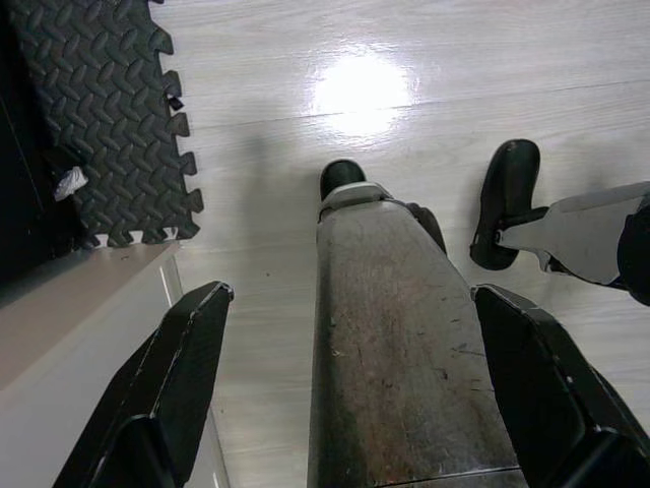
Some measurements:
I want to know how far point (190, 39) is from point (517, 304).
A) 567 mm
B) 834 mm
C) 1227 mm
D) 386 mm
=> A) 567 mm
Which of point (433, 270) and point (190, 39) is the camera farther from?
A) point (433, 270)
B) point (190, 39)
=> B) point (190, 39)
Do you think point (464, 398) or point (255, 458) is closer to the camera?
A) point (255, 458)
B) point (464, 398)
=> B) point (464, 398)
